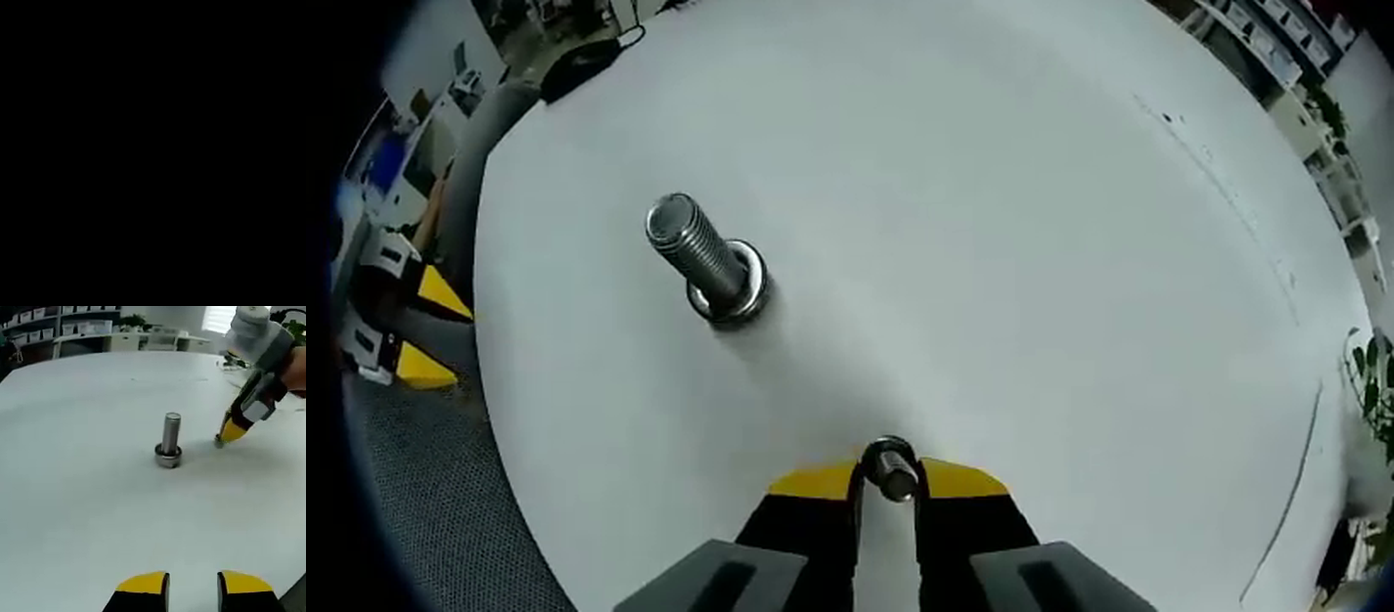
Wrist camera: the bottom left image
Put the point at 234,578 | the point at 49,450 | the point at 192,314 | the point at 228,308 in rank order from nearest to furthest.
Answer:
the point at 234,578, the point at 49,450, the point at 228,308, the point at 192,314

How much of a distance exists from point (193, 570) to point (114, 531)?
0.274 ft

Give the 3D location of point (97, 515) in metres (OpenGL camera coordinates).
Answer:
(-0.059, -0.057, -0.205)

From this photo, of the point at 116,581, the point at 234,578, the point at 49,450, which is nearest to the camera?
the point at 234,578

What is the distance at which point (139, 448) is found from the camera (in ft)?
0.99

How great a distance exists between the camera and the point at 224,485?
24.8 centimetres

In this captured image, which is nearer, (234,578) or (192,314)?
(234,578)

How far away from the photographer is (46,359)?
4.20 m

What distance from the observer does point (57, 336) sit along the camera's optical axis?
396.0 centimetres

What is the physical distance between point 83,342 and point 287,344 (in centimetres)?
558.4

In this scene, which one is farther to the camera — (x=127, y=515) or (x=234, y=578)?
(x=127, y=515)

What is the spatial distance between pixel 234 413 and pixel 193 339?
299.8 cm

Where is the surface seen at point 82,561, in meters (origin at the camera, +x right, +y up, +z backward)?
(-0.067, -0.089, -0.163)

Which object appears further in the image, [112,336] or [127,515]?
[112,336]

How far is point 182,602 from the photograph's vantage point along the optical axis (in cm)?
13.7

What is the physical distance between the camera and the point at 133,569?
0.527 ft

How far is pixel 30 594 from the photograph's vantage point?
0.13 m

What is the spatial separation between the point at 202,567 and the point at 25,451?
303 millimetres

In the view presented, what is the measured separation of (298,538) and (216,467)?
0.14 m

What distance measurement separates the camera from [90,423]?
0.35 m

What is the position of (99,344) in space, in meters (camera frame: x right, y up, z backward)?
(-1.480, 2.922, -4.624)

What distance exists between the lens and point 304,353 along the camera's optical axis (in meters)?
0.17

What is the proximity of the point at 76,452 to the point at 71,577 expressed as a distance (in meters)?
0.18
